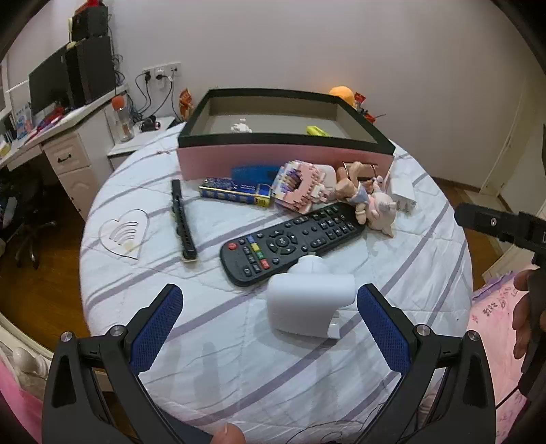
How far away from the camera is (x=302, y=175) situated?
0.20m

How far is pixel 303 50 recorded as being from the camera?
856 millimetres

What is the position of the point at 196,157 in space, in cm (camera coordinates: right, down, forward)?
(-8.3, -7.9, 22.8)

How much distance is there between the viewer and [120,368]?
4.2cm

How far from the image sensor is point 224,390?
10.7cm

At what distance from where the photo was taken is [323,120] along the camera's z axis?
1.330 ft

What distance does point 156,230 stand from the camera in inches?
7.55

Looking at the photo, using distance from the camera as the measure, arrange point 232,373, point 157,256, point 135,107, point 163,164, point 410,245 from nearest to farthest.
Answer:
point 232,373 → point 157,256 → point 410,245 → point 163,164 → point 135,107

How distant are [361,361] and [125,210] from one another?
0.28 m

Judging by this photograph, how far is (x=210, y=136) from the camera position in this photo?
214 millimetres

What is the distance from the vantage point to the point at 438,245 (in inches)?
7.84

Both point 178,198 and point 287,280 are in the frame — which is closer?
point 287,280

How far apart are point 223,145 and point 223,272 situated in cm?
14.0

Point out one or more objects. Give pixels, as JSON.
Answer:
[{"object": "dark monitor", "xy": [47, 85]}]

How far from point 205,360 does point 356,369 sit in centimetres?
11.0

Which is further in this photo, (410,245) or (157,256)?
(410,245)

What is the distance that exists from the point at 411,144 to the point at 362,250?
5.599ft

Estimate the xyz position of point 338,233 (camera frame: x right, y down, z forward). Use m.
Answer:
(0.067, 0.008, 0.193)
